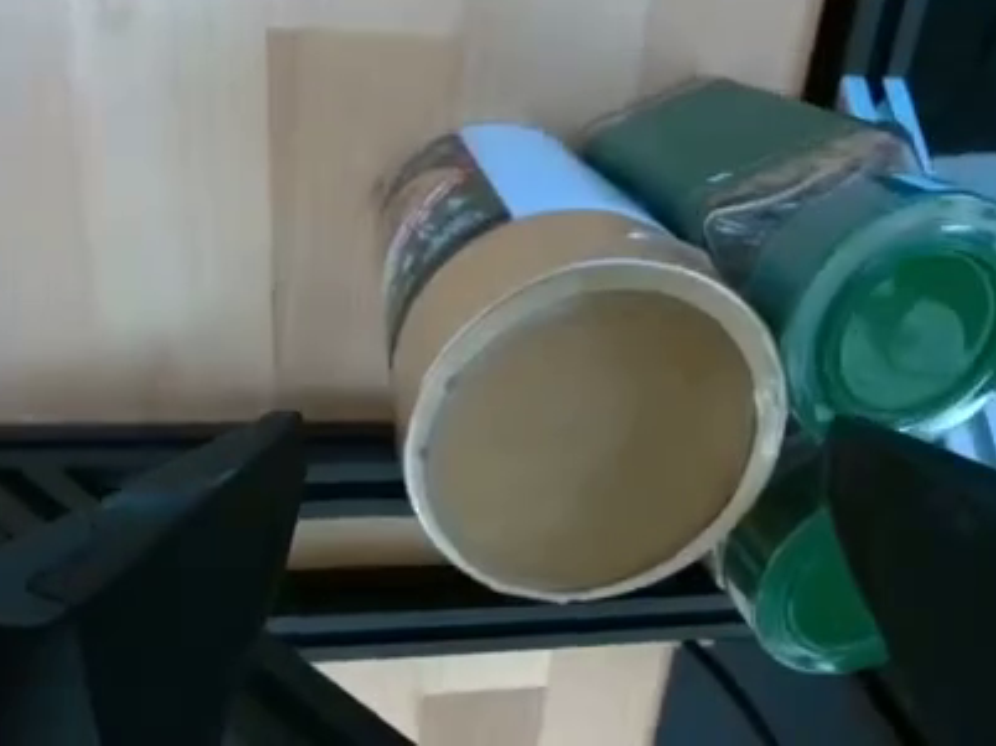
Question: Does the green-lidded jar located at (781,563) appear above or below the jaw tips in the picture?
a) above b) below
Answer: b

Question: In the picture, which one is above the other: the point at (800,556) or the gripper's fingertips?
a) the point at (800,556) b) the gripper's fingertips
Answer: b

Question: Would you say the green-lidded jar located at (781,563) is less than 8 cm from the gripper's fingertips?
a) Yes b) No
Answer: a

